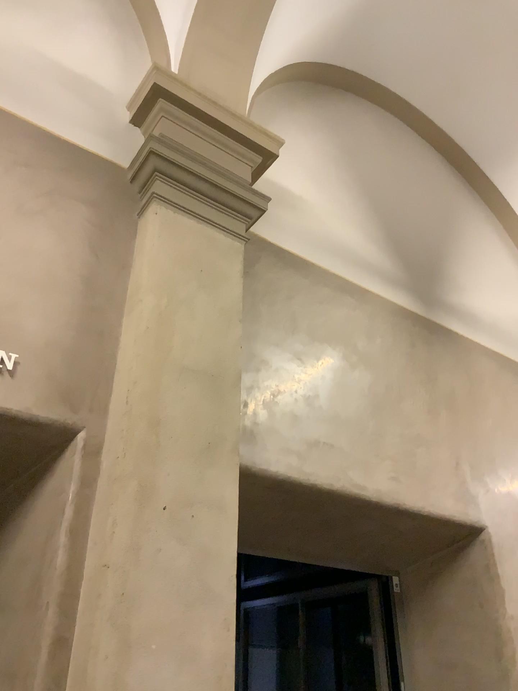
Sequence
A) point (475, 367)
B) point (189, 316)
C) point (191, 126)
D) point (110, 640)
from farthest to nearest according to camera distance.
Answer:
point (475, 367)
point (191, 126)
point (189, 316)
point (110, 640)

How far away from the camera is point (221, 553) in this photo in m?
2.18

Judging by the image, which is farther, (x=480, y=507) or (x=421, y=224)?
(x=421, y=224)

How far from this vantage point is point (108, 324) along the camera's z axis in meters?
2.57

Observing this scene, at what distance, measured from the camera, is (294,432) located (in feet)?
9.68

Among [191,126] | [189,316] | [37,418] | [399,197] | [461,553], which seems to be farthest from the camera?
[399,197]

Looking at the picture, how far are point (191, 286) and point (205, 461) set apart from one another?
0.85m

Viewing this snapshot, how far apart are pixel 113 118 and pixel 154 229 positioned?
0.86 metres

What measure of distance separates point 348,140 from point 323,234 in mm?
1297

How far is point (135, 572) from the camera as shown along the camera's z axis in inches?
77.3

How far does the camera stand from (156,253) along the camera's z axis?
2674 millimetres

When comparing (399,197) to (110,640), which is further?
(399,197)

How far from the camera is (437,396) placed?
3840mm

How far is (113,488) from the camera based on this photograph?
2.16 metres

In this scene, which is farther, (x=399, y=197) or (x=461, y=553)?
(x=399, y=197)

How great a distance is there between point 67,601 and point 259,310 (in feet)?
5.75

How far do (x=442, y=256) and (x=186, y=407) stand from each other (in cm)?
321

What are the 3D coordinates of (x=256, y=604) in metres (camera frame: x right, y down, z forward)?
(-0.01, 2.06, 4.45)

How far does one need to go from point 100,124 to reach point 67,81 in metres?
0.29

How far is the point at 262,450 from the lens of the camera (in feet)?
9.12

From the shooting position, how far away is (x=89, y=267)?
264cm

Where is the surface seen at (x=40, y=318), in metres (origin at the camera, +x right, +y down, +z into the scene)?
(-0.89, -0.08, 2.37)

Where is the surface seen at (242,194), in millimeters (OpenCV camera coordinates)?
(-83, -792, 3166)
